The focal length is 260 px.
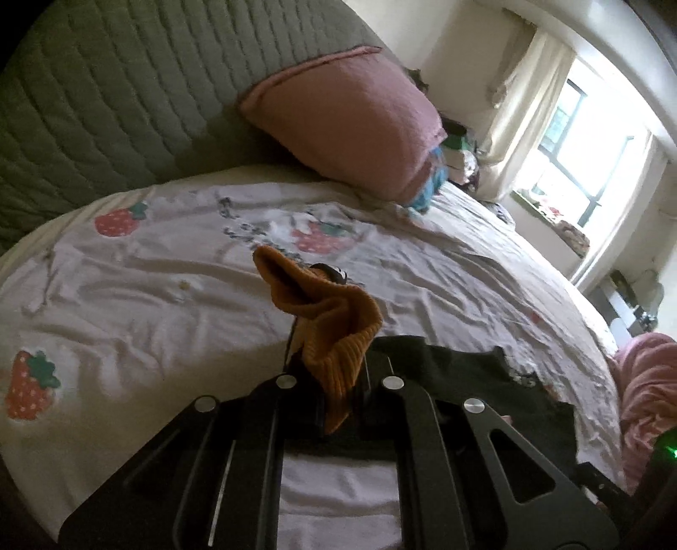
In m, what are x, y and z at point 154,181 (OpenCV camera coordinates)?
(-0.325, -0.157, 0.359)

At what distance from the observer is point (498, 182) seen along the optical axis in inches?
80.94

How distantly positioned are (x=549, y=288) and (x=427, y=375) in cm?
106.1

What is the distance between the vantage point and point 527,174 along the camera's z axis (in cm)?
251.7

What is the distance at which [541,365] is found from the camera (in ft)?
1.37

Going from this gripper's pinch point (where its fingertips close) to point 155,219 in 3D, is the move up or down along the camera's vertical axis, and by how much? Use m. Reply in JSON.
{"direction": "up", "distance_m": 0.099}

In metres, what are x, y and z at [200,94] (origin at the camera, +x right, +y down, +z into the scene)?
(-0.247, -0.315, 0.343)

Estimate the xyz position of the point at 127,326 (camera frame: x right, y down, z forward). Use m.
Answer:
(-0.193, 0.052, 0.177)

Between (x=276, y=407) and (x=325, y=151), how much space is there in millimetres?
535

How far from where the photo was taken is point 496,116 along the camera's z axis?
1.90 metres

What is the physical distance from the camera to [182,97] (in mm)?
313

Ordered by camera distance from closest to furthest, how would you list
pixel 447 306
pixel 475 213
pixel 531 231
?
pixel 447 306 → pixel 475 213 → pixel 531 231

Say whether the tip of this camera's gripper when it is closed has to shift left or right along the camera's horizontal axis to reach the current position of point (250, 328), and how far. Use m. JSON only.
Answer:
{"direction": "left", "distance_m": 0.088}

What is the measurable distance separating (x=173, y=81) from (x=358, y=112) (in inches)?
15.21

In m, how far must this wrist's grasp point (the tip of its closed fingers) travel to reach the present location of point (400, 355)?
0.17

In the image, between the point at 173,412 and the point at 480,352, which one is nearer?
the point at 173,412

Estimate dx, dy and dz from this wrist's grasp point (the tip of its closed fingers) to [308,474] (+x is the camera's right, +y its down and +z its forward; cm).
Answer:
(-2.3, 12.3, 2.3)

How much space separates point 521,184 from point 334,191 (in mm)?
2791

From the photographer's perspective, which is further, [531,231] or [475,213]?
[531,231]

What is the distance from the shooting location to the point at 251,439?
5.1 cm

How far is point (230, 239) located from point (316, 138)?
12.23 inches

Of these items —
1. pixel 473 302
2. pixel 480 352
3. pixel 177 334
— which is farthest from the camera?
pixel 473 302

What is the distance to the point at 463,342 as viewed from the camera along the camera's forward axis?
37.2cm

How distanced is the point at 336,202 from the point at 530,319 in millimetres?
566

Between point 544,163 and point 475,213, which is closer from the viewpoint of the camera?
point 475,213

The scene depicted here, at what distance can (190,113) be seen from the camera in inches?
13.72

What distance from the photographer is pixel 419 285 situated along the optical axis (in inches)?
16.83
